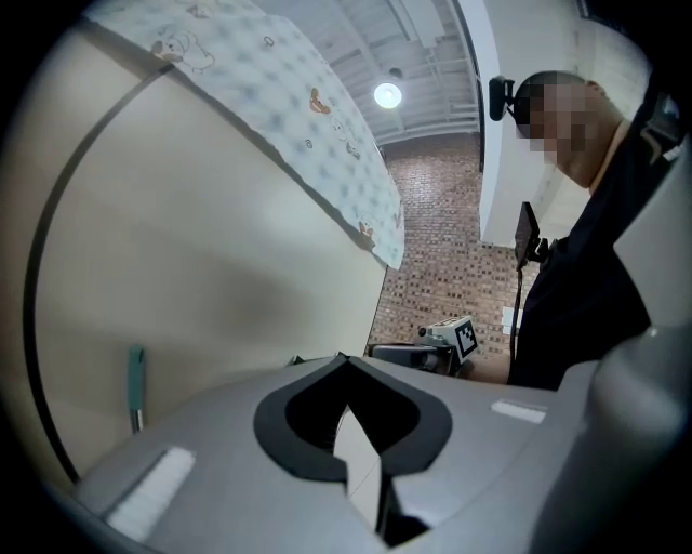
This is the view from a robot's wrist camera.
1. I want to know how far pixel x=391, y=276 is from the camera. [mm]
I'd estimate 2269 mm.
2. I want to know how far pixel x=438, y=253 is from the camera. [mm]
I'd estimate 2041 mm.
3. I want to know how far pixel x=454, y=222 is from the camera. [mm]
I'd estimate 2051 mm.
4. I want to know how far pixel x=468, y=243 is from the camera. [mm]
I'd estimate 1875 mm.
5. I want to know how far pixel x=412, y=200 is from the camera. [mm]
I'd estimate 2494 mm.
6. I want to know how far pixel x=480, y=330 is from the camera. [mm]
I'd estimate 1524 mm.
